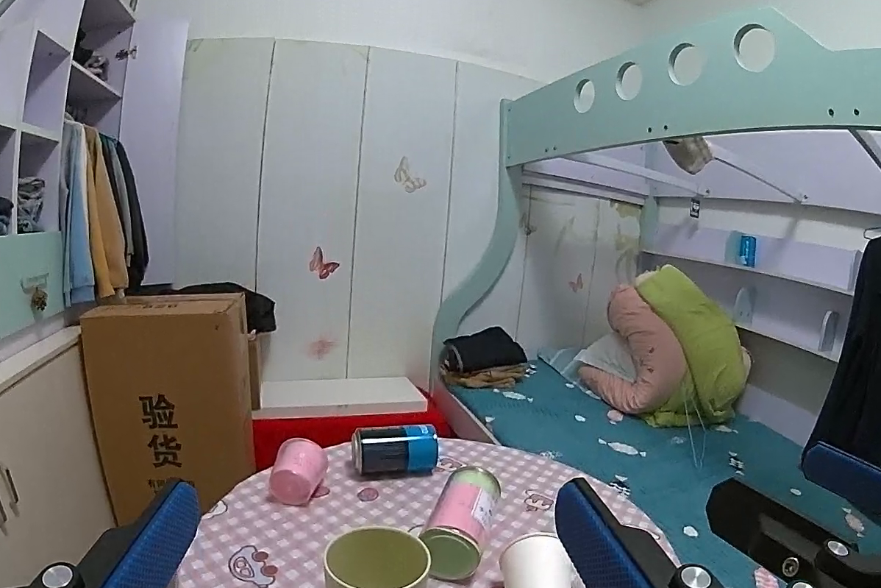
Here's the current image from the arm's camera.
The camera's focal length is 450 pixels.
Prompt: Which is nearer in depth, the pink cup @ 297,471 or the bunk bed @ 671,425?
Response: pink cup

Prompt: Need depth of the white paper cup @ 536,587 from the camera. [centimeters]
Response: 33.0

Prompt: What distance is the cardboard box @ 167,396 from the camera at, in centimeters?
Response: 110.6

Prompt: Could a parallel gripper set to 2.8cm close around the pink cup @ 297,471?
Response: no

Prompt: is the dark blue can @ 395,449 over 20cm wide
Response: no

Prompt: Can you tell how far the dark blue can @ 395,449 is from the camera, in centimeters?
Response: 59.3

